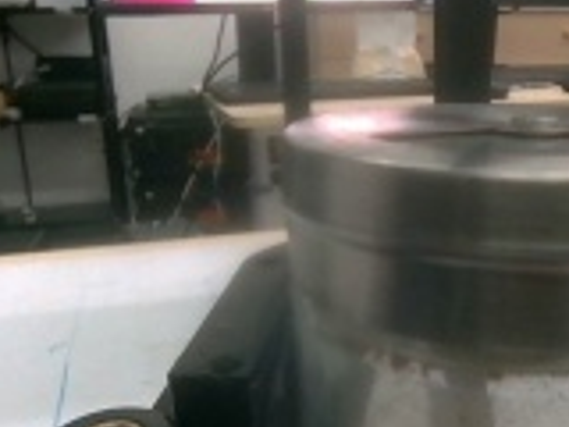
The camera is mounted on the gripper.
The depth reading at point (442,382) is 6.3 cm.
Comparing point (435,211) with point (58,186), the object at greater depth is point (58,186).
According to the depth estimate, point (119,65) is 303.0 cm from the camera.
